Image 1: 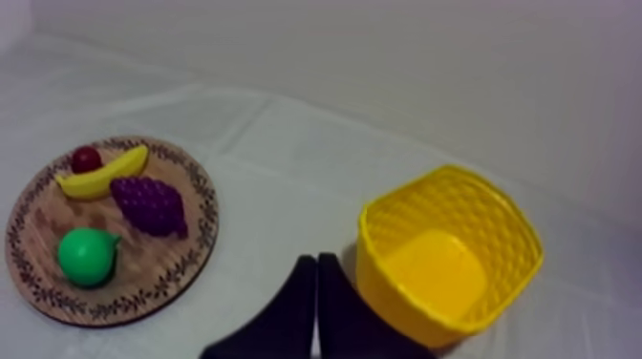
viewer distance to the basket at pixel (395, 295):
31.9cm
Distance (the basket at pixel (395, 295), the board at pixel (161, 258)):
26.3cm
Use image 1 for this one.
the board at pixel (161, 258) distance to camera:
39.0cm
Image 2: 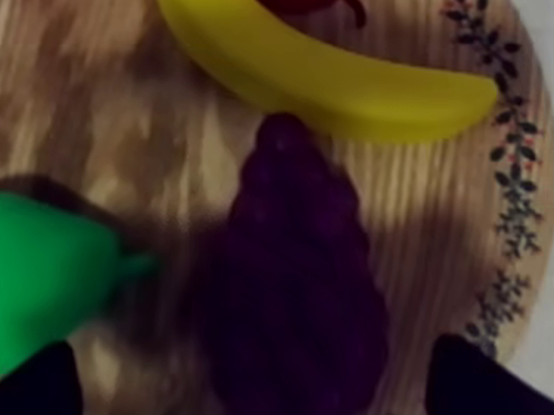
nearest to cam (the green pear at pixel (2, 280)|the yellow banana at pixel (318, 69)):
the green pear
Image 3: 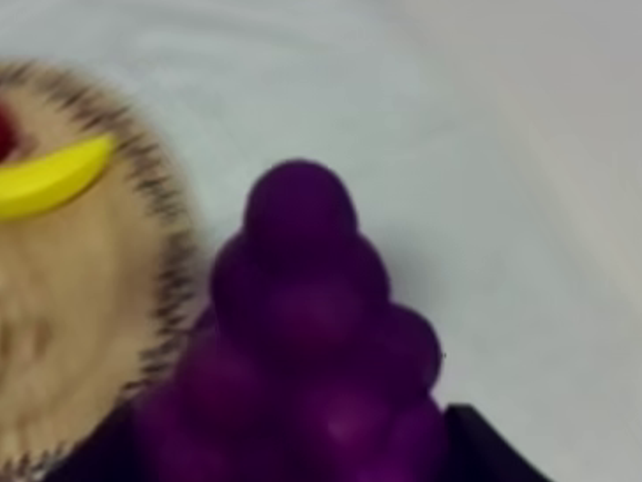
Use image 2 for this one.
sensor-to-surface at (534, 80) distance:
21.7cm
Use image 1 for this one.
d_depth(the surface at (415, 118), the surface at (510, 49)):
12.0cm
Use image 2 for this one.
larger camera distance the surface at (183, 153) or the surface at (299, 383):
the surface at (183, 153)
